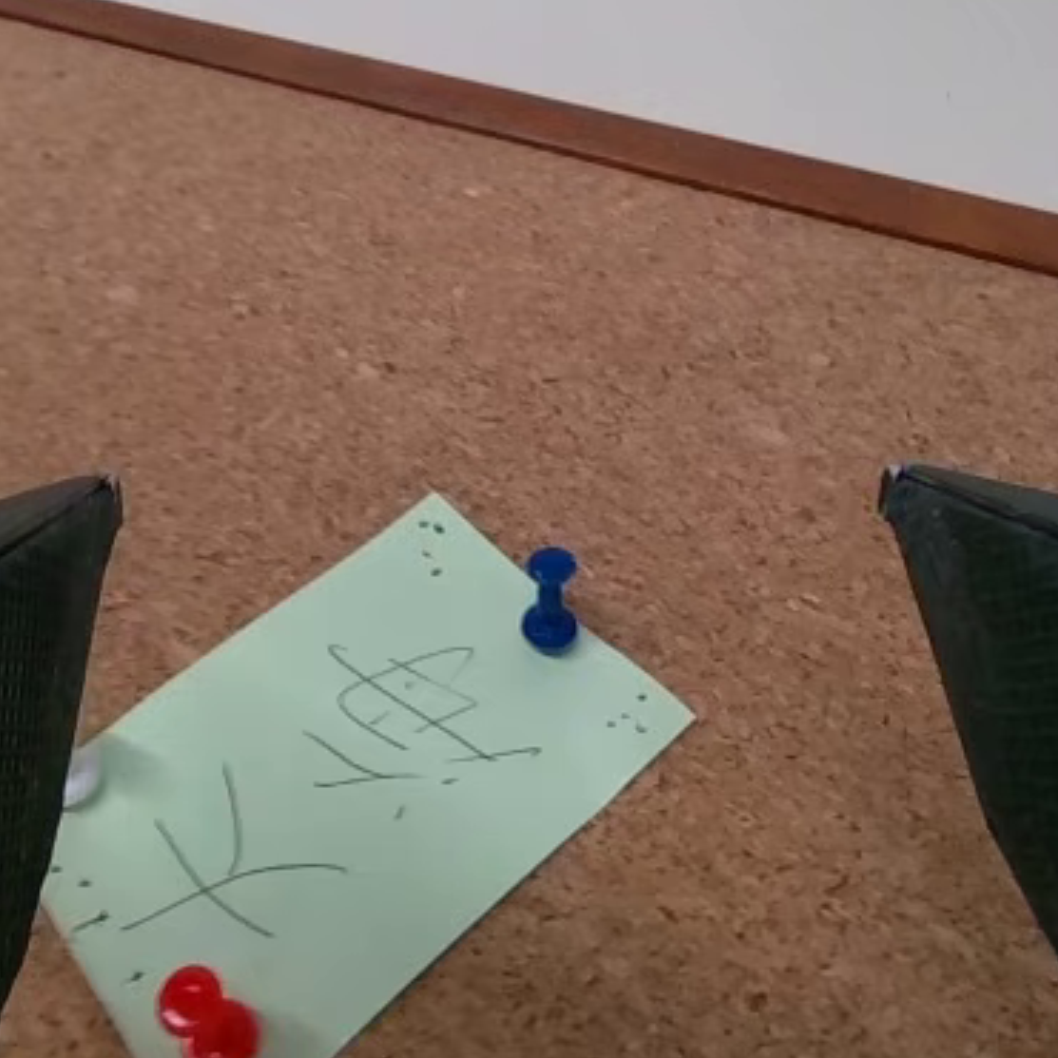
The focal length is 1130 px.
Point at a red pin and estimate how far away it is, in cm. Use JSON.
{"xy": [206, 1022], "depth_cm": 11.6}
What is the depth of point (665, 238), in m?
0.217
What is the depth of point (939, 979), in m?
0.118
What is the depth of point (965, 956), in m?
0.120
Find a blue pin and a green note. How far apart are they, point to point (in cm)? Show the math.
Blue pin: at (554, 597), depth: about 14.6 cm
Green note: at (346, 797), depth: about 13.8 cm
Difference in the image plane: about 3.5 cm
Depth difference = 14.6 - 13.8 = 0.8 cm
Distance = sqrt(difference in the image plane^2 + depth difference^2) = sqrt(3.5^2 + 0.8^2) = 3.6 cm
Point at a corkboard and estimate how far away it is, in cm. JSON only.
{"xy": [61, 292], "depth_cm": 21.6}
